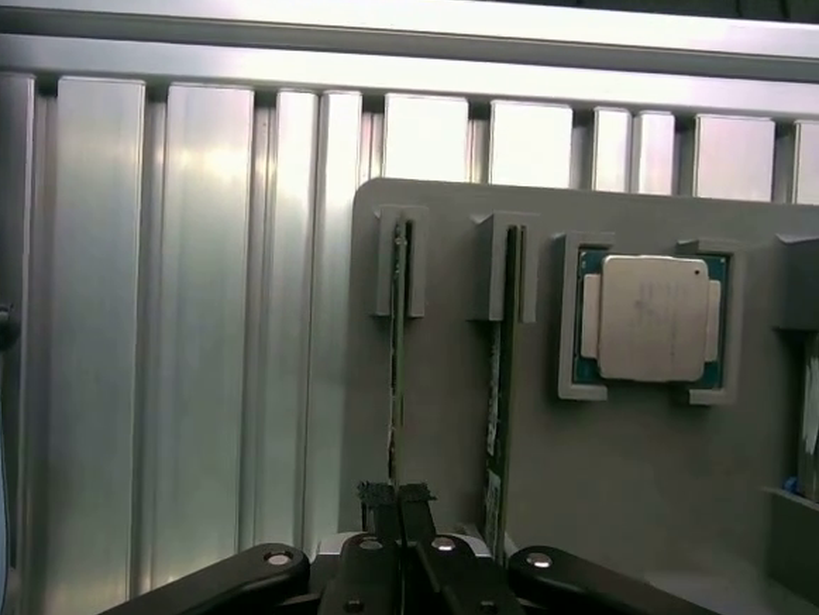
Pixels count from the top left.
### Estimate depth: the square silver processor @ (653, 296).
18.9 cm

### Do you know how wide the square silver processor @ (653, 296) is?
3.9 cm

